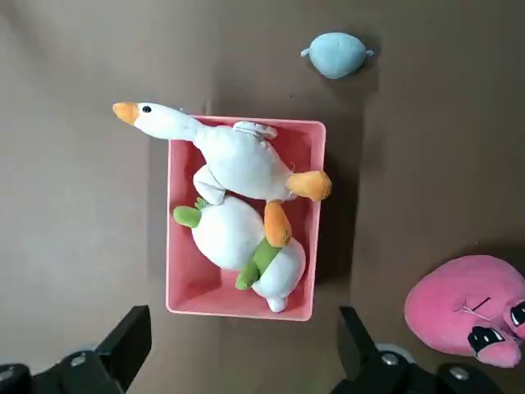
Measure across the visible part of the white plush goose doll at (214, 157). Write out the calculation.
Real size ≈ 12.9 cm
Opposite edges: (194, 181), (246, 122)
Size in the image = √((246 − 194)² + (181 − 122)²) = 79 px
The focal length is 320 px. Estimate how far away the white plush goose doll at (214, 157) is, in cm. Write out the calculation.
Depth = focal length × real size ÷ size in the image = 320 × 12.9 ÷ 79 = 52.3 cm
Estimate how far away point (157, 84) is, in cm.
58.3
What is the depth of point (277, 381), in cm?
63.9
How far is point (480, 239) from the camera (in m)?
0.591
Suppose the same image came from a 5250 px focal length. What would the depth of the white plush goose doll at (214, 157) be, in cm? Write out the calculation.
Depth = focal length × real size ÷ size in the image = 5250 × 12.9 ÷ 79 = 857.3 cm
